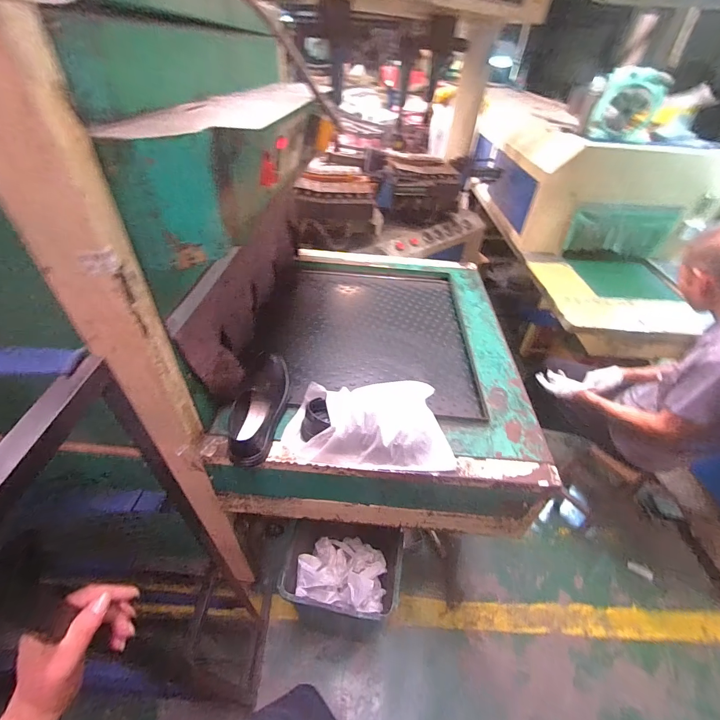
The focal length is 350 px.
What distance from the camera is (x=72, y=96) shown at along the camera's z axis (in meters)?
0.37

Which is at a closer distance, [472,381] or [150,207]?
[150,207]

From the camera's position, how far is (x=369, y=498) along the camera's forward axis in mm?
831

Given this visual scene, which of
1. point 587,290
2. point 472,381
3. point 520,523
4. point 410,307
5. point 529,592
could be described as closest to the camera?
point 520,523

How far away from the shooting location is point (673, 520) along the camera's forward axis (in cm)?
159.2

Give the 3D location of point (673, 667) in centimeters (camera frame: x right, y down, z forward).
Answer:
(116.6, 114.4, 130.4)

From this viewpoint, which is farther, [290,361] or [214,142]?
[290,361]

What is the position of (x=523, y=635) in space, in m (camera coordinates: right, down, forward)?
(0.611, 1.025, 1.308)

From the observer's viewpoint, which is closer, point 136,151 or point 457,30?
point 136,151

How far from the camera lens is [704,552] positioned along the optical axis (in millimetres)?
1531

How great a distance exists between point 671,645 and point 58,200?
2210mm

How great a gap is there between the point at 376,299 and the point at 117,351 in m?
0.85

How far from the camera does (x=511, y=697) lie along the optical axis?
1.18 m

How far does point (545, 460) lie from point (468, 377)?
0.940 ft

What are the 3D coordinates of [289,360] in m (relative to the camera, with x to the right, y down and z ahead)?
(-0.198, 0.001, 0.988)

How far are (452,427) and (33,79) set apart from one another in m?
0.83

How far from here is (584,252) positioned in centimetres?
196.1

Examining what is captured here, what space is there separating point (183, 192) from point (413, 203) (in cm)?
174.9

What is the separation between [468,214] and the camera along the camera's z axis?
7.486ft

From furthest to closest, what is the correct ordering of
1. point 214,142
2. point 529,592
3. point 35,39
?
point 529,592, point 214,142, point 35,39

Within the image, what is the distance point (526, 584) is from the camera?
1.43 meters

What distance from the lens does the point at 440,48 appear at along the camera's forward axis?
5.737ft

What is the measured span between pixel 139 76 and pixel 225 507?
867 mm
